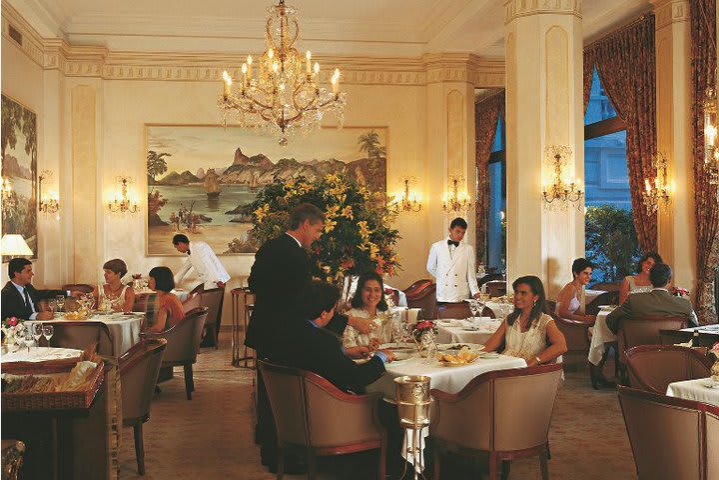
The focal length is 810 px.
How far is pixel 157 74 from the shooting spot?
45.2 ft

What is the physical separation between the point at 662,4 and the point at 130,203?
28.8 ft

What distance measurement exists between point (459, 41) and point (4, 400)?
1112 cm

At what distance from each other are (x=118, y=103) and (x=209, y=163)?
182 centimetres

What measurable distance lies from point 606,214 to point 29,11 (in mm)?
9543

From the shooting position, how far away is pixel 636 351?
5.23 m

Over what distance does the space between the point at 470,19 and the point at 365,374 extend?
8535 mm

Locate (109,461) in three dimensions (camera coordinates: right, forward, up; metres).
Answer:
(-1.33, 4.29, -1.18)

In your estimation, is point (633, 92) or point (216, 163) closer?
point (633, 92)

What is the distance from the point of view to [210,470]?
5.72 metres

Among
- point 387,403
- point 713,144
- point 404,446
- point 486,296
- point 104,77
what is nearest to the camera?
point 404,446

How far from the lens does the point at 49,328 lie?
5992 millimetres

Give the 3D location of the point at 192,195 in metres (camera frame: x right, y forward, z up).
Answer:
(-2.86, 13.79, 0.76)

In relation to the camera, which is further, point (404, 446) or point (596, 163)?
point (596, 163)

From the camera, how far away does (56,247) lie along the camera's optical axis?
12836 millimetres

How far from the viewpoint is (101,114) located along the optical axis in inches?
532

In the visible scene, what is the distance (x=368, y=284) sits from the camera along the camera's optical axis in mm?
6203

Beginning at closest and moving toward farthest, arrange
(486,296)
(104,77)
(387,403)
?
(387,403) → (486,296) → (104,77)

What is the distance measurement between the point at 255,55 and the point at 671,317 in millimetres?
8880

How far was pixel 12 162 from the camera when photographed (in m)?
10.9

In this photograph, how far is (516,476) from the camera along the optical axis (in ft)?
18.0

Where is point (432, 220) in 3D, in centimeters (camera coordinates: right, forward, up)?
(131, 1439, 35)

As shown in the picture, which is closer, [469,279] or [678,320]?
[678,320]
